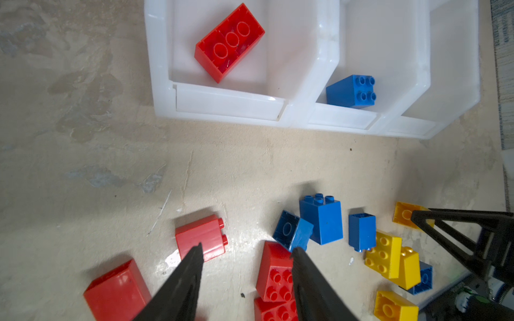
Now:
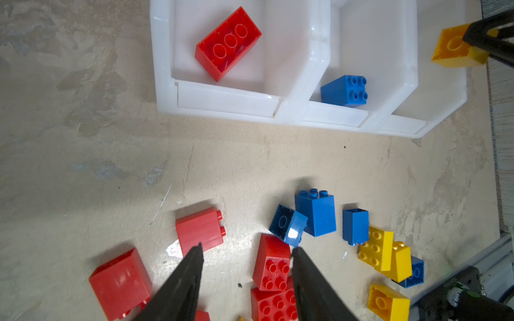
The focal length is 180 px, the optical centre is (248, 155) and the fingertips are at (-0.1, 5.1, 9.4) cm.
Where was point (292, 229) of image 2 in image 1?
[298, 237]
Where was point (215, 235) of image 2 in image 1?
[217, 245]
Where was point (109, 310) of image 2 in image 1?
out of view
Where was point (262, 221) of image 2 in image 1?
[266, 228]
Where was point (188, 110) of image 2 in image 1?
[188, 113]
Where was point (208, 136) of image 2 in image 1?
[208, 140]
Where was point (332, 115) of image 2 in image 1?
[339, 117]
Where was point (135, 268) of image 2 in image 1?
[132, 280]
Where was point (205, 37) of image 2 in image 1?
[205, 36]
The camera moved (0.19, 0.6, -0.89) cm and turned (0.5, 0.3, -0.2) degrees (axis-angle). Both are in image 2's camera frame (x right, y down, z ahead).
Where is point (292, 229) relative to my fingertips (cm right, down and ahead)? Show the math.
In image 1: (298, 237)
Lens distortion: small, but non-square pixels can throw off triangulation
Estimated depth ≈ 18.6 cm
Right of the camera ≈ 4.6 cm
Down from the camera ≈ 7.2 cm
Offset = (right, down, depth) − fingertips = (4.6, 7.2, 18.6) − (-0.1, 5.1, 9.4) = (4.7, 2.1, 9.2) cm
Would closing now pinch that exact spot? no
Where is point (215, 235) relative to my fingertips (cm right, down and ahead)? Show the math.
In image 1: (217, 245)
Lens distortion: small, but non-square pixels can throw off triangulation
Estimated depth ≈ 17.3 cm
Right of the camera ≈ -3.2 cm
Down from the camera ≈ 7.2 cm
Offset = (right, down, depth) − fingertips = (-3.2, 7.2, 17.3) − (-0.1, 5.1, 9.4) = (-3.1, 2.1, 7.9) cm
Would closing now pinch that exact spot? no
